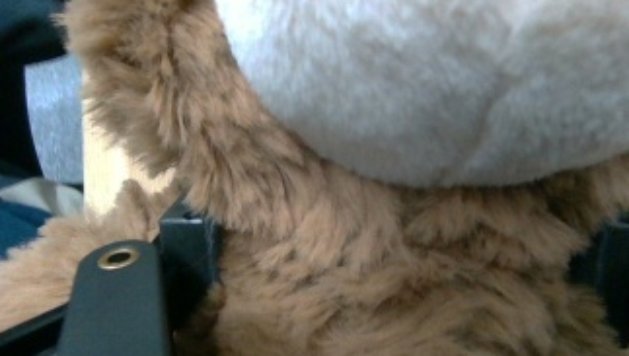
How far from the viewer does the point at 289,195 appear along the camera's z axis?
2.90 inches

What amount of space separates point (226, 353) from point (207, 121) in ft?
0.13

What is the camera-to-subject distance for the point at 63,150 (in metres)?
1.16

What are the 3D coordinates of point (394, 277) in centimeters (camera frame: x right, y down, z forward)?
(1.3, 1.6, 7.0)

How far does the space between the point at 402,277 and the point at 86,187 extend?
0.24 meters

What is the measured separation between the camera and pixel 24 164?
1.455ft

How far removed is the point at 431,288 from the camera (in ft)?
0.23

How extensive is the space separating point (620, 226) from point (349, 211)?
0.152ft

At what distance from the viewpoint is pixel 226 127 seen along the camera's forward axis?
0.07m

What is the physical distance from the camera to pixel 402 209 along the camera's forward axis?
70mm

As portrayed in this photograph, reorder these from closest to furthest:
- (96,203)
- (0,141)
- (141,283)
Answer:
(141,283), (96,203), (0,141)

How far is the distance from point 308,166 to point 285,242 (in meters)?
0.01

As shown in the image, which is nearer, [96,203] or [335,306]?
[335,306]

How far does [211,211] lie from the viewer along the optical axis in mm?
75

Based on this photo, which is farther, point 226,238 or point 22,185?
point 22,185

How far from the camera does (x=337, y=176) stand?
2.84 inches

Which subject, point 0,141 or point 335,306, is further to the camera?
point 0,141

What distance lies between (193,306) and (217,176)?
2.4 centimetres

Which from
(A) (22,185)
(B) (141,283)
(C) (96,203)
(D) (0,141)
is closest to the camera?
(B) (141,283)

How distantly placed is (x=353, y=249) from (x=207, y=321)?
2.8 cm

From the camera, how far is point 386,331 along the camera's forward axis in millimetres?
70

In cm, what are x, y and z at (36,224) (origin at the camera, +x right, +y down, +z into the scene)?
(-17.0, 2.8, 27.2)

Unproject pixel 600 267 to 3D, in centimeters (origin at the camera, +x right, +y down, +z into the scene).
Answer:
(5.0, 1.6, 7.1)
